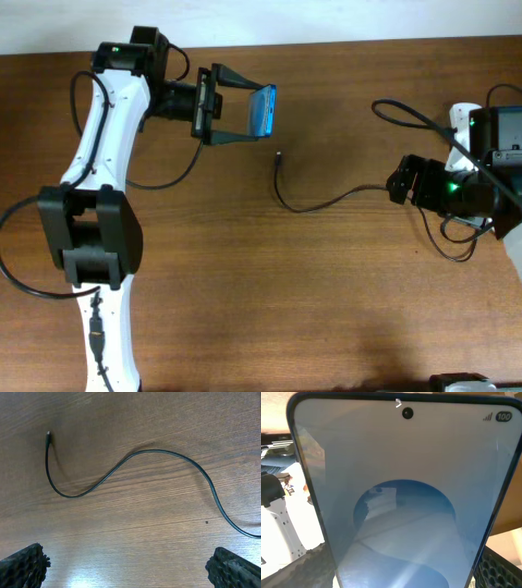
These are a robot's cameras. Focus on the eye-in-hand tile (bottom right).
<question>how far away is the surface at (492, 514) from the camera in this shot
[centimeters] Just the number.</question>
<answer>6.7</answer>
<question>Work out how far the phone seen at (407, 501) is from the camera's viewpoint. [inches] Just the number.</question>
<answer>2.6</answer>
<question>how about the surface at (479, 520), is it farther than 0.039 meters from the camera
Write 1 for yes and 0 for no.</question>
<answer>1</answer>
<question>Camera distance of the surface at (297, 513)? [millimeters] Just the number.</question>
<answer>2996</answer>
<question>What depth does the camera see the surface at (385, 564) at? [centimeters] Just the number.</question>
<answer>8.8</answer>
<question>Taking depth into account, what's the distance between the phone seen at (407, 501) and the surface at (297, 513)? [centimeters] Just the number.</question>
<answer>332.5</answer>
